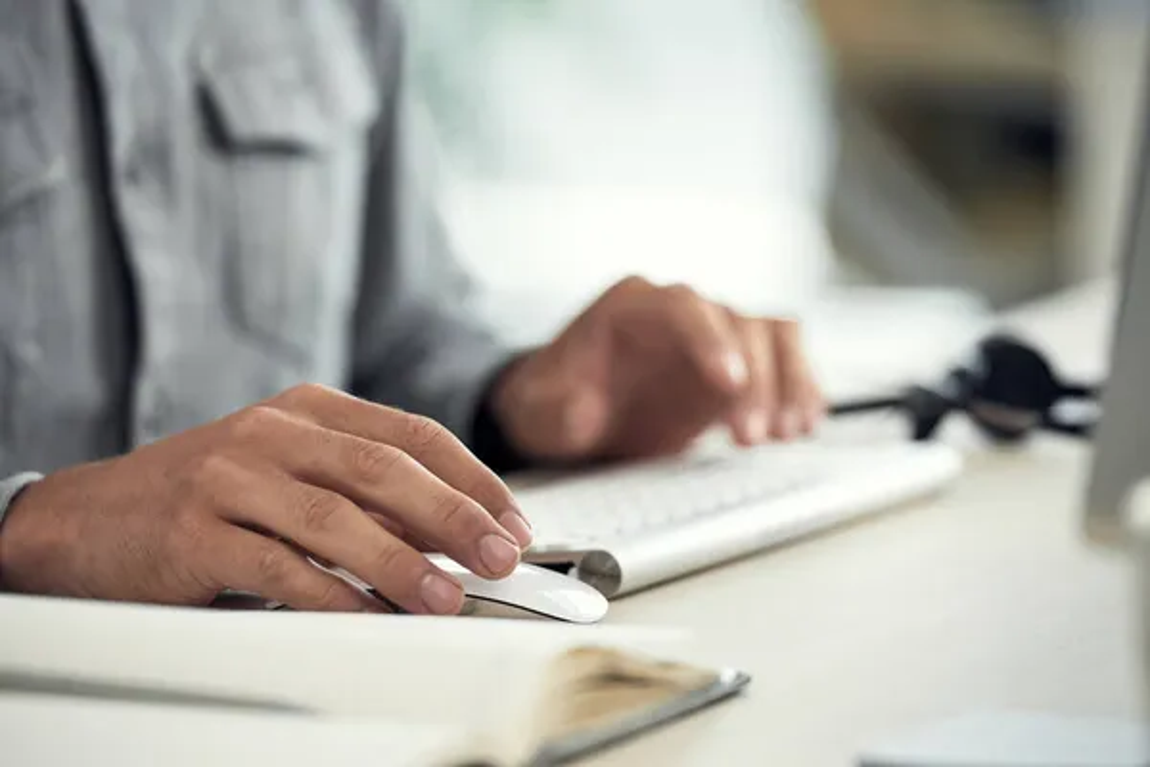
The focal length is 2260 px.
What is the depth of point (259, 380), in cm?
128.8
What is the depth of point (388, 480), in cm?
73.2
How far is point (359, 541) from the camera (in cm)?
71.2
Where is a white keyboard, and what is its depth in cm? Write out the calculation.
Location: (719, 505)
Edge pixels: (535, 539), (961, 463)
Span in pixels = sqrt((961 - 535)^2 + (539 - 463)^2) = 433 px
Real span: about 16.9 cm
Depth = focal length * real span / span in pixels = 2260 * 16.9 / 433 = 88.2 cm
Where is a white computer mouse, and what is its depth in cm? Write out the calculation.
Location: (512, 593)
Edge pixels: (317, 566), (604, 604)
Span in pixels = sqrt((604 - 317)^2 + (604 - 566)^2) = 290 px
Real span: about 9.1 cm
Depth = focal length * real span / span in pixels = 2260 * 9.1 / 290 = 70.9 cm
